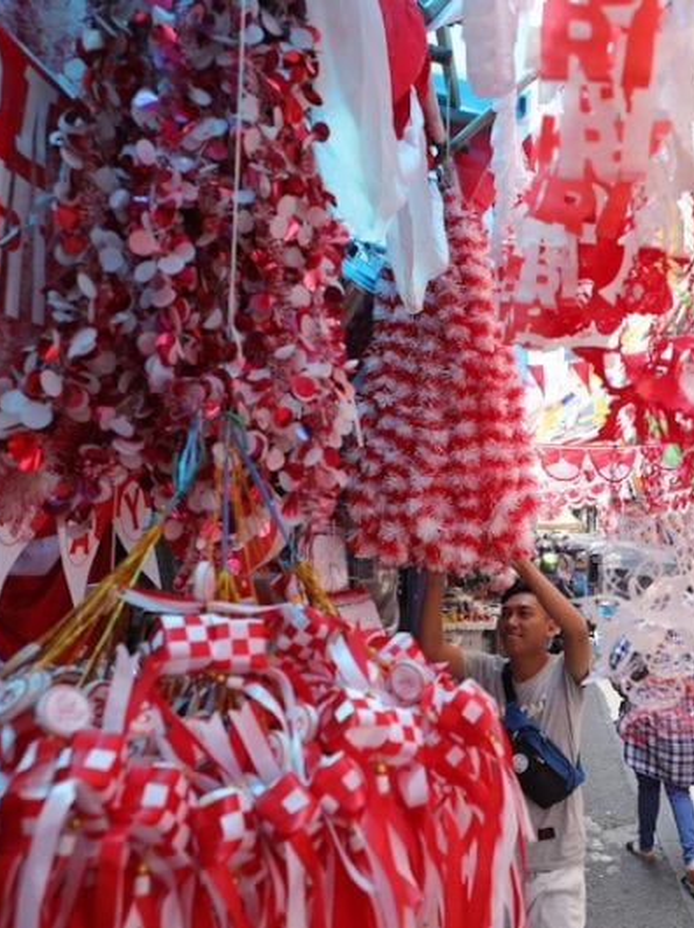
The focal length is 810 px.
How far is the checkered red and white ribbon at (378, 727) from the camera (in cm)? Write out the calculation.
Edge pixels: (324, 710), (420, 749)
True size ≈ 12.8 cm
Size in pixels = sqrt((420 - 324)^2 + (749 - 710)^2) = 104 px
Depth = focal length * true size / size in pixels = 810 * 12.8 / 104 = 99.7 cm
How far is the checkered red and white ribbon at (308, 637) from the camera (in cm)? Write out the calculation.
Edge pixels: (276, 626), (339, 626)
True size ≈ 8.9 cm
Size in pixels = 339 - 276 = 63 px
Depth = focal length * true size / size in pixels = 810 * 8.9 / 63 = 114.4 cm
